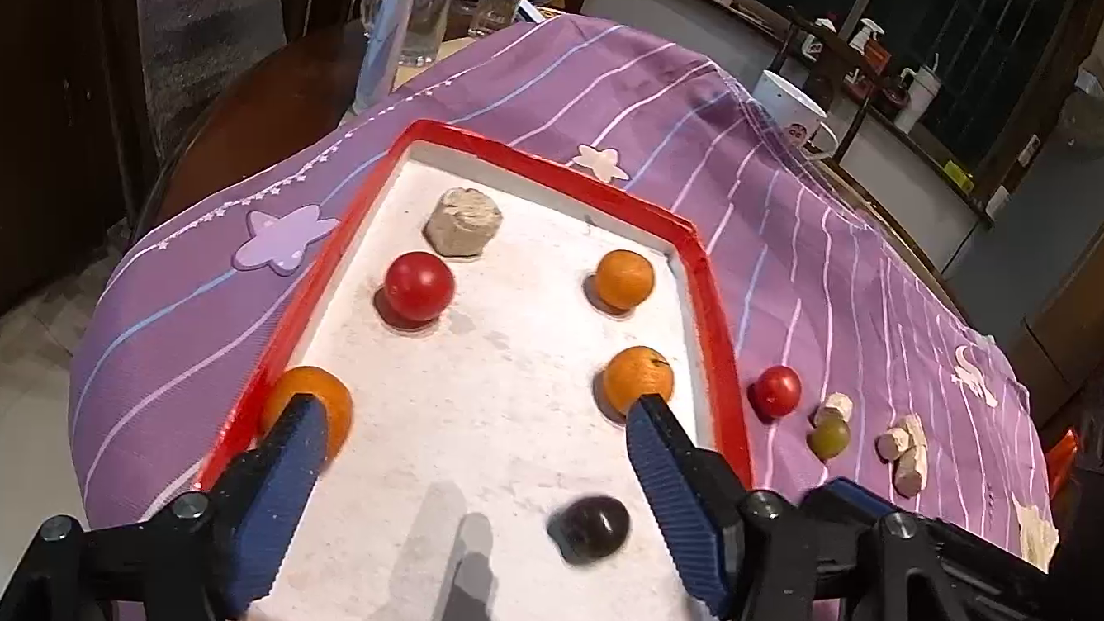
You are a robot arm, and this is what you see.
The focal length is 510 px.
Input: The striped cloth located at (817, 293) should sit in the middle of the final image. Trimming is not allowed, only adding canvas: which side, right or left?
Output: right
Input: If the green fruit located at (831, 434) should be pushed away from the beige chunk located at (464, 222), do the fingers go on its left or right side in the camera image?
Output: left
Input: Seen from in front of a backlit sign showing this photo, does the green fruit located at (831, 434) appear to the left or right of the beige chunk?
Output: right
